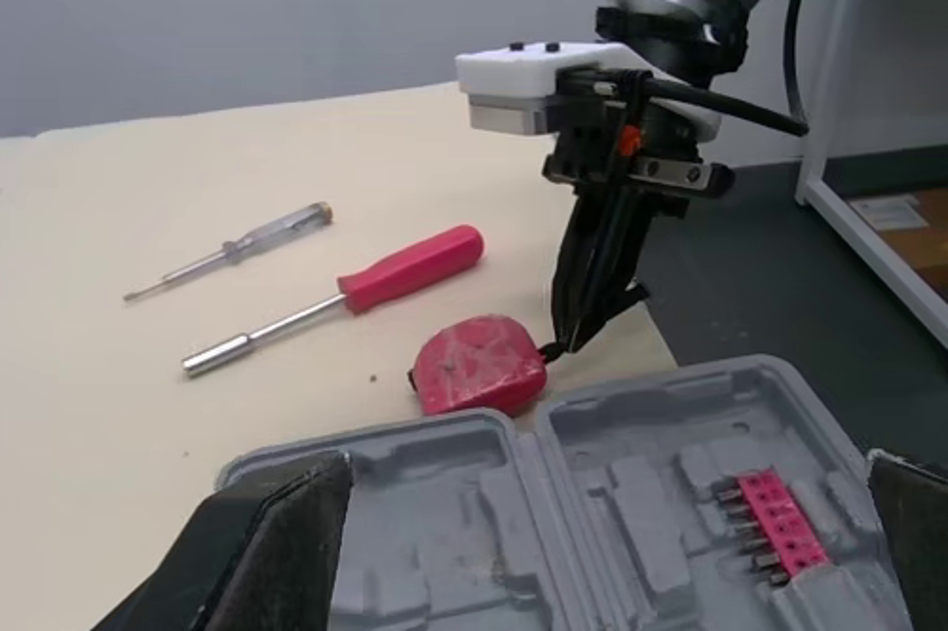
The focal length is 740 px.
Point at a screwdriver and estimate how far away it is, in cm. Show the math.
Location: (441, 257)
Opposite edges: (183, 369), (481, 239)
Size in the image = √((481 - 183)² + (369 - 239)²) = 325 px
Actual size ≈ 16.7 cm
Depth = focal length · actual size / size in the image = 740 · 16.7 / 325 = 38.0 cm
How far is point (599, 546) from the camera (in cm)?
26.3
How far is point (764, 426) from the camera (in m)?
0.317
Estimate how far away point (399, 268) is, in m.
0.394
